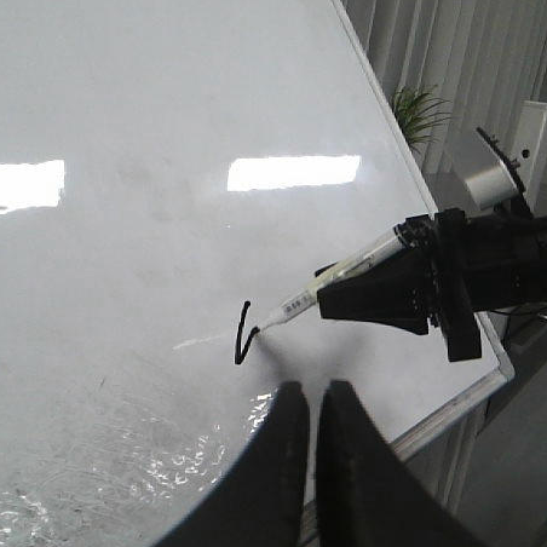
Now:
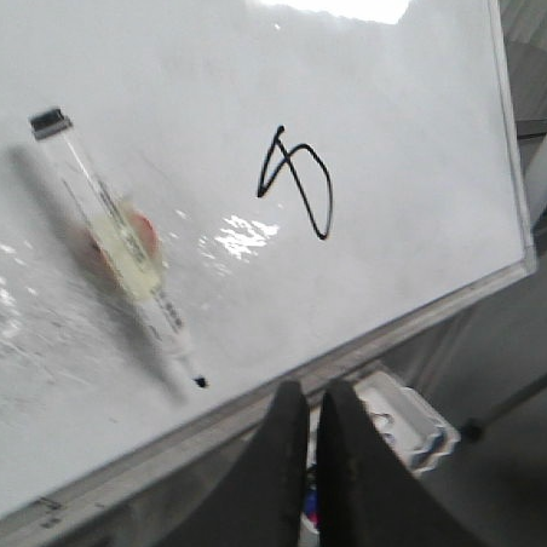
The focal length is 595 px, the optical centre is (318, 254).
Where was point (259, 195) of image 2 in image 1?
[238, 362]
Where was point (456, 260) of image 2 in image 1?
[432, 382]
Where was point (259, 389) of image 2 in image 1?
hidden
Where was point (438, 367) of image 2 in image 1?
[454, 493]
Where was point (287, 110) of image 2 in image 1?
[250, 287]
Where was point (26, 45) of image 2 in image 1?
[31, 287]
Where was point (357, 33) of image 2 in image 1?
[297, 211]
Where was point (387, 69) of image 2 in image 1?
[329, 233]
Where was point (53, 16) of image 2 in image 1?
[50, 260]
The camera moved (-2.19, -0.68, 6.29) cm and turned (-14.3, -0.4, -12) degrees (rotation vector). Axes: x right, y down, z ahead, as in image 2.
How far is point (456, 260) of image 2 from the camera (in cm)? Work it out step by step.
In image 1: (432, 382)
Lens distortion: small
Without the rotation = (432, 382) rotated by (14.3, 0.4, 12) degrees = (420, 253)
Disparity in x = 420 - 456 = -36 px
Pixels from centre = 420 - 318 = 102 px
Depth = (focal length * move right - pixels from centre * move ahead) / disparity = (595 * (-2.19) - 102 * 6.29) / (-36) = (-1303.05 - 641.58) / (-36) = -1944.63 / (-36) = 54.0 cm
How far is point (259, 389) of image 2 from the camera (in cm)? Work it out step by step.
In image 1: hidden, so can't triangulate
Estimated depth: about 33.9 cm
